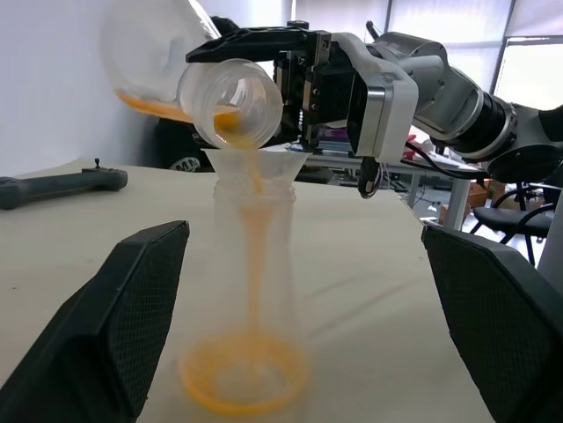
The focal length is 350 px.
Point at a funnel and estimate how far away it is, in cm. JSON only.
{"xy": [280, 166], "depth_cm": 18.0}
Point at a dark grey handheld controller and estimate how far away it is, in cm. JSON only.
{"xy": [16, 191], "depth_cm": 51.2}
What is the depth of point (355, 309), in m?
0.31
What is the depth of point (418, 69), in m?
0.25
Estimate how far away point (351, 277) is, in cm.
37.1
